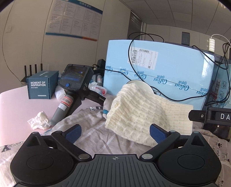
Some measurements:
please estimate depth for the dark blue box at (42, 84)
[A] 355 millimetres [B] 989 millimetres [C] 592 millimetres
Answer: A
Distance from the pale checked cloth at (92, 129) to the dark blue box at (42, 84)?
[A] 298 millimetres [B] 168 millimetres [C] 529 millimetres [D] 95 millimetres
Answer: A
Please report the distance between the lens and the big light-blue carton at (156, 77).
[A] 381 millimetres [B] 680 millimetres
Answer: A
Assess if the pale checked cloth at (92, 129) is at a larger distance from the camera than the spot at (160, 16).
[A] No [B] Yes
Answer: A
